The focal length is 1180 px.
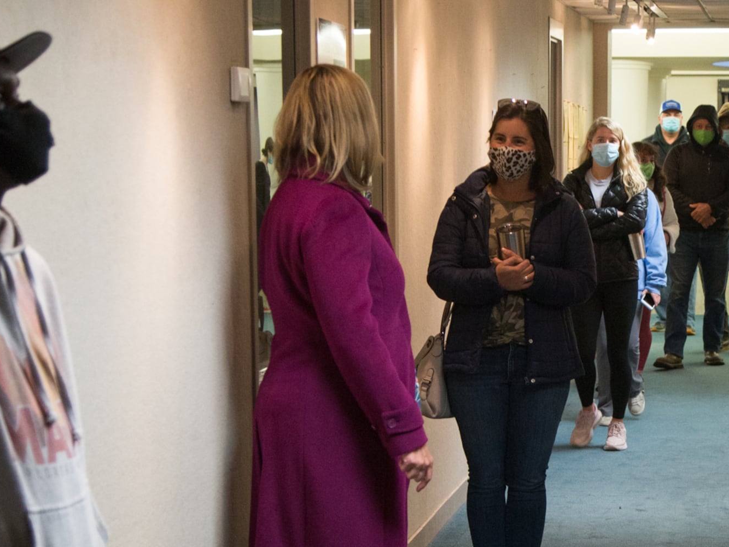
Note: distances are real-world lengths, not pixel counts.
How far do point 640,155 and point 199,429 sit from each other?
21.4ft

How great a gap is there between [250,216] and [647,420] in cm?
422

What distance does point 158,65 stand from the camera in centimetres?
231

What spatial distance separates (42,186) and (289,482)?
2.90ft

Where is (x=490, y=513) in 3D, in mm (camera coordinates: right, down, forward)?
(357, 680, 3312)

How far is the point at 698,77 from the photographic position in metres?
18.2

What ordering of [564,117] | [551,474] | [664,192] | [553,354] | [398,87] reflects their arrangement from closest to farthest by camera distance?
1. [553,354]
2. [398,87]
3. [551,474]
4. [664,192]
5. [564,117]

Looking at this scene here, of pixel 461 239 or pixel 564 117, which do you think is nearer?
pixel 461 239

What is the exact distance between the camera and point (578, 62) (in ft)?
29.6

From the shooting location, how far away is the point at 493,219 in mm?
3433

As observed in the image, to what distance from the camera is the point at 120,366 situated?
219cm

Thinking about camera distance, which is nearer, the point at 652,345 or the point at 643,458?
the point at 643,458

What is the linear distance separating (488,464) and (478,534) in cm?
21

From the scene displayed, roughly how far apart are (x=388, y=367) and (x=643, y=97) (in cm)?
1309

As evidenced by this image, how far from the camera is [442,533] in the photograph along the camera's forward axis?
14.7 ft

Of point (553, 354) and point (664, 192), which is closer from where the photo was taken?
point (553, 354)

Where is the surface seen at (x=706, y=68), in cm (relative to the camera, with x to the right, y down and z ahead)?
(501, -300, 1701)

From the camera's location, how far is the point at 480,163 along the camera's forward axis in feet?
17.9

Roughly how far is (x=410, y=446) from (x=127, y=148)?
0.82 metres

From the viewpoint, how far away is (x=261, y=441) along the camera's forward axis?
2.48 meters

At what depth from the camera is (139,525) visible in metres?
2.29

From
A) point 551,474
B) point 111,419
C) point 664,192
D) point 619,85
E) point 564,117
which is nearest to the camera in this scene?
point 111,419

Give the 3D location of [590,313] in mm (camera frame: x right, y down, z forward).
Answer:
(1070, 187, 5519)
